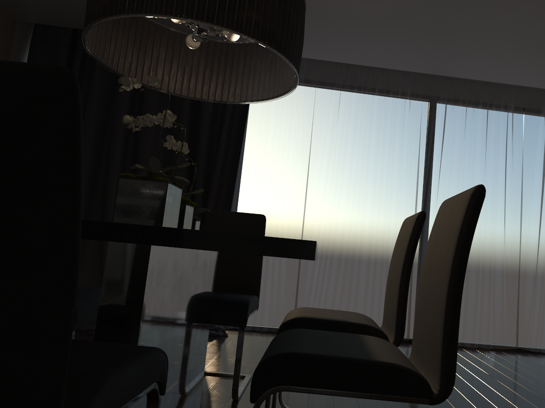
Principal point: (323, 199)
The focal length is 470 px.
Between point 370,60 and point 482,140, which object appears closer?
point 370,60

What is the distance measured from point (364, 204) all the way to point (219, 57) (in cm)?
307

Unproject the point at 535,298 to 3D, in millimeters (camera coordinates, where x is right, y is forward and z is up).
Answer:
(2110, 4682, -991)

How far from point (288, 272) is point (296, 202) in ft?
2.22

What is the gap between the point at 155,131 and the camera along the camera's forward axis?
427 cm

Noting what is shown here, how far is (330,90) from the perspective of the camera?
4694mm

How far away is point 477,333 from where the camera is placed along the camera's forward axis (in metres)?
4.55

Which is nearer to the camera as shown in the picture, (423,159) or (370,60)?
(370,60)

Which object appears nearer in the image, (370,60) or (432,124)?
(370,60)

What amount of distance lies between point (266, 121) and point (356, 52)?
1111 millimetres

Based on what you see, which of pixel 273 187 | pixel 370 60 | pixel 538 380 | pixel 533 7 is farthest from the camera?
pixel 273 187

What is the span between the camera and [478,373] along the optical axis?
3429mm

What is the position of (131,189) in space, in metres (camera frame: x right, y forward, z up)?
(-0.57, 1.39, 0.03)

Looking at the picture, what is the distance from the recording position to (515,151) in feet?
15.8

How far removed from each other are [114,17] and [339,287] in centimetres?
341

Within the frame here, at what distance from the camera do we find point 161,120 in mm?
1716

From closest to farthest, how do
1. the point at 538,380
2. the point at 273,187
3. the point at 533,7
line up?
1. the point at 533,7
2. the point at 538,380
3. the point at 273,187

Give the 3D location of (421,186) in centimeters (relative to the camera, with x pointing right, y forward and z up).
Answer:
(97, 466, 13)

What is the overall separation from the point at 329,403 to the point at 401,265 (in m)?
0.94

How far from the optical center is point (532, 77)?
4180 millimetres

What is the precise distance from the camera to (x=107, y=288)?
1286 millimetres

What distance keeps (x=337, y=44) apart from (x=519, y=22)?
1.40 metres

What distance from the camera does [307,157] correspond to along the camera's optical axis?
15.0ft
